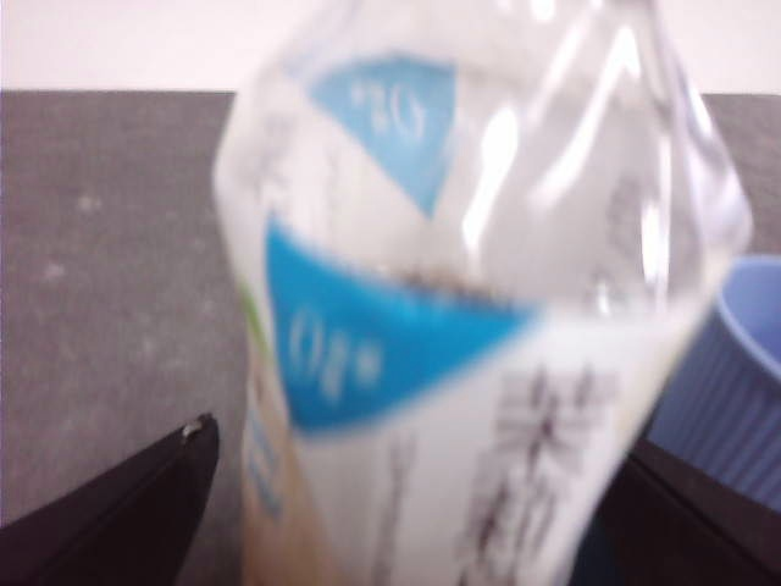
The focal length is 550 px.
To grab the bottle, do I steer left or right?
right
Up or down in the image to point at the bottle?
up
